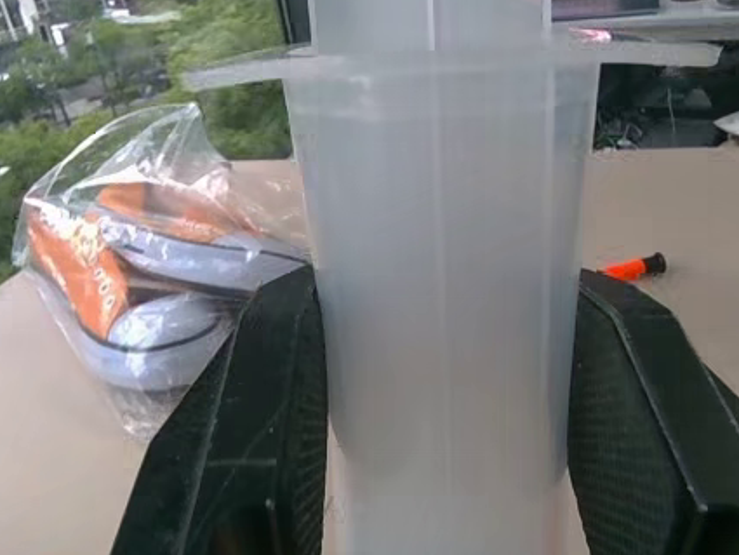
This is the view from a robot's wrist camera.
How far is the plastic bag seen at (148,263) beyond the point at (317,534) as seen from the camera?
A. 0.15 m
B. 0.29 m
B
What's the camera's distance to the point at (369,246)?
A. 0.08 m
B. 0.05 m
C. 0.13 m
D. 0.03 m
A
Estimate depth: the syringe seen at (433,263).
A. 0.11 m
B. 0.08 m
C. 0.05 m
B
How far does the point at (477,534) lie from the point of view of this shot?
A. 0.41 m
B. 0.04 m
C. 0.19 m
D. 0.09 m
D
